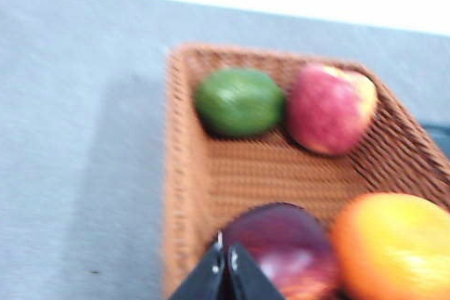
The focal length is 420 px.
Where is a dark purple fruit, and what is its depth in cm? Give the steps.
Pixel: (285, 254)
Edges: (248, 211), (334, 290)
Size in pixels = √((334 − 248)² + (290 − 211)²) = 117 px
Physical size ≈ 5.7 cm
Depth = focal length × physical size / size in pixels = 420 × 5.7 / 117 = 20.5 cm
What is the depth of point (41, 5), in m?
0.58
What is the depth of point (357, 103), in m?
0.33
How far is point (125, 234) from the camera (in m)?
0.28
